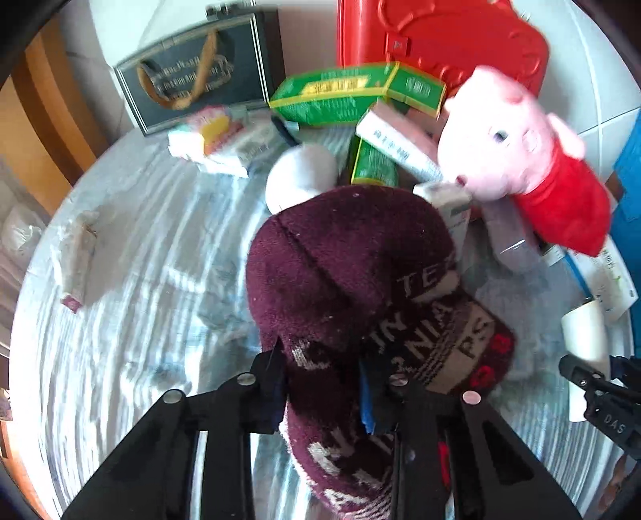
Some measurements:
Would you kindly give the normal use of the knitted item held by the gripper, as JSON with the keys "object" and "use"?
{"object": "knit hat", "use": "keeping the head warm"}
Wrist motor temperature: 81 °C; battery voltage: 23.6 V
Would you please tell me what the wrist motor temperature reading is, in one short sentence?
The wrist motor temperature is 81 °C.
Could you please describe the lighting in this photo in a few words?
Bright, with reflections on the shiny cover.
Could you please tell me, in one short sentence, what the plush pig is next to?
The plush pig is next to a small pink and white box.
I'd like the distance from the camera to the maroon knit hat near column 345, row 272. No need to be exact.
0.10 meters
